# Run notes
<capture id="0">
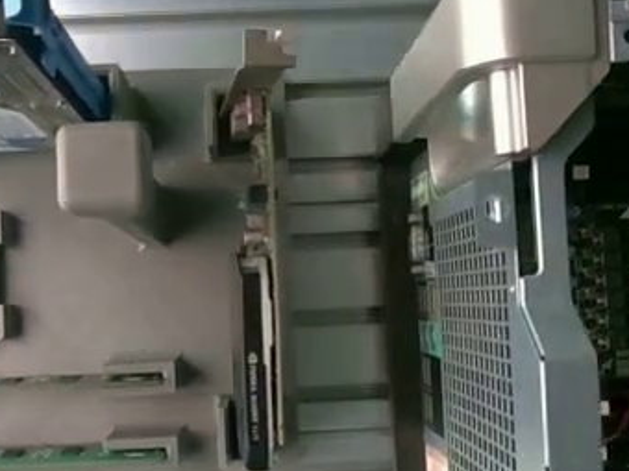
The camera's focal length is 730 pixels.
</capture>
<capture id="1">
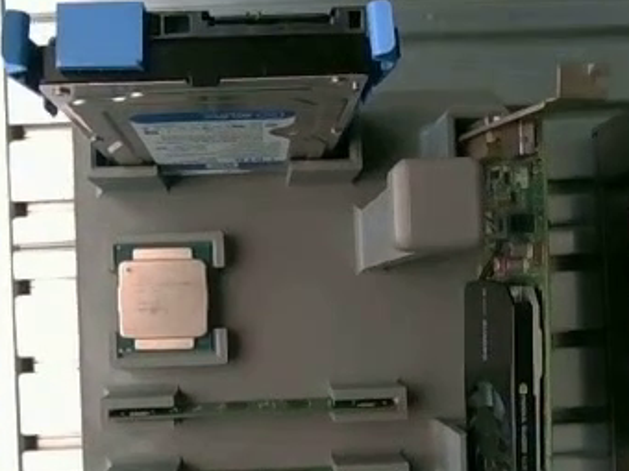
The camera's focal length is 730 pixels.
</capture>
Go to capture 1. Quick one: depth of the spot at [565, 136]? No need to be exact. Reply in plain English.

Depth: 40 cm.

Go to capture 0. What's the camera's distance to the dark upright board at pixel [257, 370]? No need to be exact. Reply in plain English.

It's 30 cm away.

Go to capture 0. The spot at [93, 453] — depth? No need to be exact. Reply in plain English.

Estimated at 34 cm.

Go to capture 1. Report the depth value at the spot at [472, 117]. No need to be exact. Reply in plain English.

About 35 cm.

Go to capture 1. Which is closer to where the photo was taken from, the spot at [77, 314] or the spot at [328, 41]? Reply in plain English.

Looks like the spot at [328, 41].

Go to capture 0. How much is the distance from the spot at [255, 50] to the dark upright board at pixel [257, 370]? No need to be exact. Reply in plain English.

That's roughly 13 cm.

